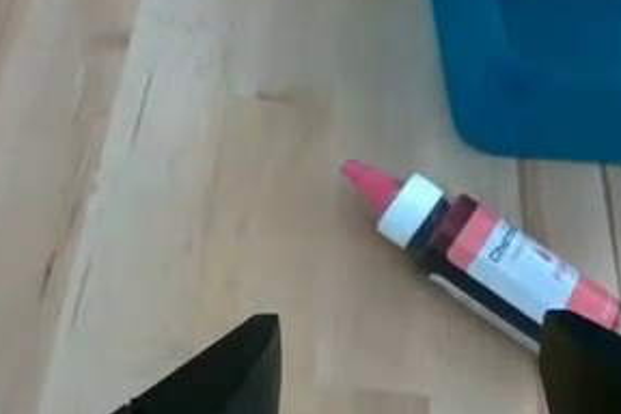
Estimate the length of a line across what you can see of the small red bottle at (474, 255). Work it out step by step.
Actual span ≈ 3.3 cm
Edge pixels: (450, 291), (500, 219)
Span in the image = sqrt((500 - 450)^2 + (291 - 219)^2) = 88 px
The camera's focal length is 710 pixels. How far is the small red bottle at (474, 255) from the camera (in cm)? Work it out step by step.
Distance from the camera = focal length * actual span / span in the image = 710 * 3.3 / 88 = 26.6 cm
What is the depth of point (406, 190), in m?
0.263
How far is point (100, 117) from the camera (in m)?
0.278
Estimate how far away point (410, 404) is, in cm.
25.5
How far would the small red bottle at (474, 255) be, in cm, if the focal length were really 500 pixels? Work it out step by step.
Distance from the camera = focal length * actual span / span in the image = 500 * 3.3 / 88 = 18.8 cm
